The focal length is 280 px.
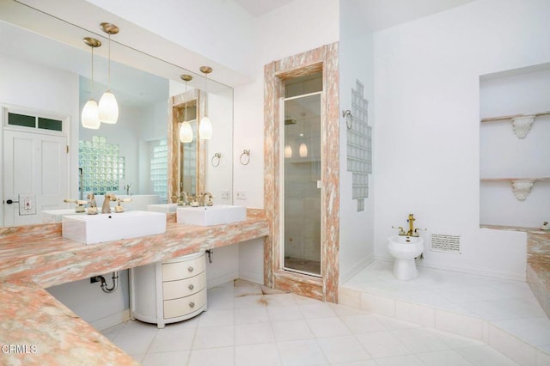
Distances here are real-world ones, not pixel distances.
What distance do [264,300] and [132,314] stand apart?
3.89ft

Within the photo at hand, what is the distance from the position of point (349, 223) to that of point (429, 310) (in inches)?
40.5

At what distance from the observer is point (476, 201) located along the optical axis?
10.3 feet

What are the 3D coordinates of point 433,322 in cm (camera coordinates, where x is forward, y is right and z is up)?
(227, 128, -112)

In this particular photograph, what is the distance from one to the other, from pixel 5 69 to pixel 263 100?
2140 millimetres

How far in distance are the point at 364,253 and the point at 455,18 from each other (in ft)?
9.53

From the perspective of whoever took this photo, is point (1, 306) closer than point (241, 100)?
Yes

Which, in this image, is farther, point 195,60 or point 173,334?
point 195,60

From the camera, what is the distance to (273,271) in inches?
124

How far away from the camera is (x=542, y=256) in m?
2.77

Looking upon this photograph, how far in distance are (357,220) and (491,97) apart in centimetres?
206

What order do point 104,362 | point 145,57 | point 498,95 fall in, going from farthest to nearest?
point 498,95 > point 145,57 > point 104,362

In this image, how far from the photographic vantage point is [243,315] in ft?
8.20

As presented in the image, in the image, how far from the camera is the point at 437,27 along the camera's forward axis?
3324 mm

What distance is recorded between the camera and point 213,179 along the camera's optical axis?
131 inches

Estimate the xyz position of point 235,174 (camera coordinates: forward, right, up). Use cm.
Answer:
(345, -49, 10)

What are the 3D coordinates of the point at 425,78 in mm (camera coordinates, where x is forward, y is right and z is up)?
(3402, 1818, 1259)

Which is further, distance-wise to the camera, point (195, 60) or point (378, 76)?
point (378, 76)

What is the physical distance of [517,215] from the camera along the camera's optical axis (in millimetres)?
3059

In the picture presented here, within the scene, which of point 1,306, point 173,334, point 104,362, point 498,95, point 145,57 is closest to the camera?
point 104,362

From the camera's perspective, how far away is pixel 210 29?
2.74 m

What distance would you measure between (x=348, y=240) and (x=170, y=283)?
1.77 metres

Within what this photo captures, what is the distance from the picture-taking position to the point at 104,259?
5.86 ft
